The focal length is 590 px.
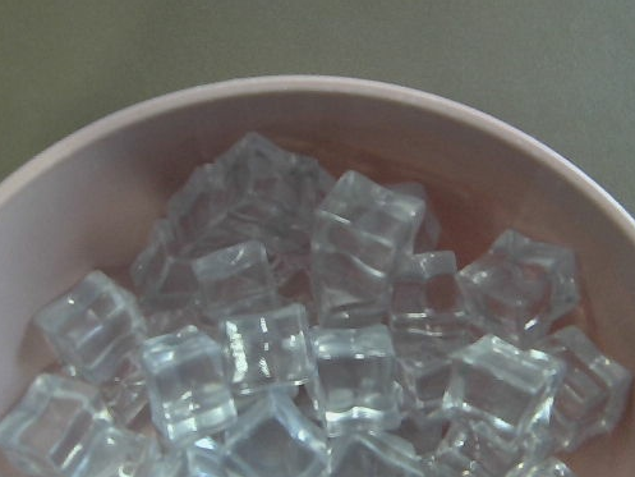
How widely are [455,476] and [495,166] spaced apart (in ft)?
0.291

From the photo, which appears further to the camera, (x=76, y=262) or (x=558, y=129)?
(x=558, y=129)

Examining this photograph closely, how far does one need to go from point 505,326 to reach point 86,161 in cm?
11.4

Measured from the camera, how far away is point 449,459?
16.7 centimetres

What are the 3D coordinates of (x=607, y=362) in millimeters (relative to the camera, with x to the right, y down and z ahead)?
(79, 34, 160)

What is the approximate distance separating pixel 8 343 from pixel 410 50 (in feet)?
0.553

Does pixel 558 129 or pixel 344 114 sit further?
pixel 558 129

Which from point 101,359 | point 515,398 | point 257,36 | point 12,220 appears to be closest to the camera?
point 12,220

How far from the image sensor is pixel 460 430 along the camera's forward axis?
16.4cm

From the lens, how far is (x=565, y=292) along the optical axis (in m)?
0.158

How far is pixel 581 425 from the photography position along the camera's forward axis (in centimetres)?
16.3

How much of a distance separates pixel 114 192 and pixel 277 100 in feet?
0.176

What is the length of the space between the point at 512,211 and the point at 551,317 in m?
0.033

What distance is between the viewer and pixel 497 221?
0.159 meters

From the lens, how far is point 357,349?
164 mm

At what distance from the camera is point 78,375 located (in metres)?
0.180

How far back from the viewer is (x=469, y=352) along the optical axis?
16.1 centimetres

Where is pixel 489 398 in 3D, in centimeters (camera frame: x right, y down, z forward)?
(4.6, 4.3, 15.8)

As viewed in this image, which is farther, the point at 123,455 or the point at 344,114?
the point at 123,455

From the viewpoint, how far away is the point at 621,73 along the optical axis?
225mm

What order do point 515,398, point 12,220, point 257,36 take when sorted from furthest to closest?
1. point 257,36
2. point 515,398
3. point 12,220

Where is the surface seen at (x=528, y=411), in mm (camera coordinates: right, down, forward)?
(55, 45, 155)

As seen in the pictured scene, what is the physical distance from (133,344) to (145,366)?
21 mm
